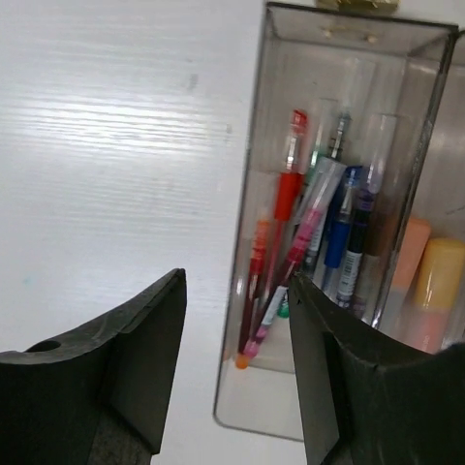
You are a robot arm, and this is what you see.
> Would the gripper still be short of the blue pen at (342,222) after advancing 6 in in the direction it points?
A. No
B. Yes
A.
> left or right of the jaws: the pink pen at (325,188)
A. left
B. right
B.
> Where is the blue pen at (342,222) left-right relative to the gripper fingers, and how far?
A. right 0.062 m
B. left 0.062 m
A.
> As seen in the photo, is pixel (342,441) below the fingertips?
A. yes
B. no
A.
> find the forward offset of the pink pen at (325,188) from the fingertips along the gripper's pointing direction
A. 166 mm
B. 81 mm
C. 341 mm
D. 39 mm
B.
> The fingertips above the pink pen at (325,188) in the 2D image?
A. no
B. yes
A.
